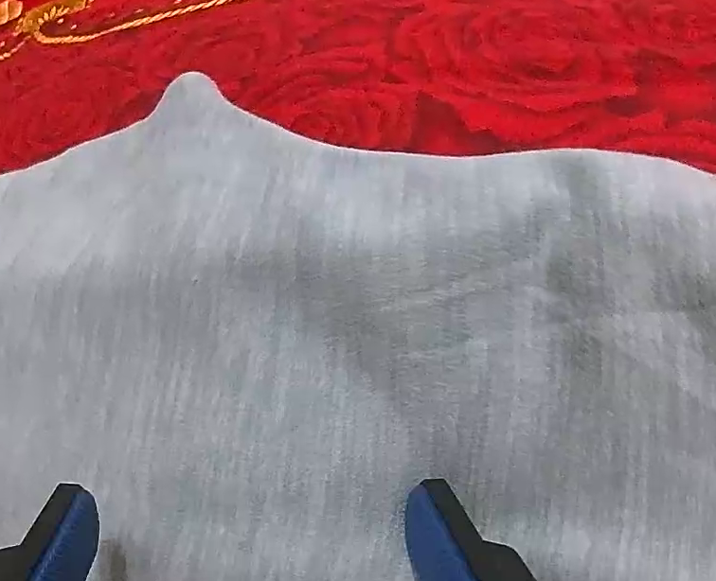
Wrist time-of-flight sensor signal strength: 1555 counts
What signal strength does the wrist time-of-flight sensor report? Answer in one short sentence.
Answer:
The sensor reports a signal strength of 1555 counts.
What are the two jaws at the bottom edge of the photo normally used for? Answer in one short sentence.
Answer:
They are used for gripping and picking up objects.
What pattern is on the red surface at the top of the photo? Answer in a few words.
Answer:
A rose-like floral pattern.
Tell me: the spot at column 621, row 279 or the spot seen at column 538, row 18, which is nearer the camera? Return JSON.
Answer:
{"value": "spot at column 621, row 279"}
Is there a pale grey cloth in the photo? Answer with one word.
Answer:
Yes
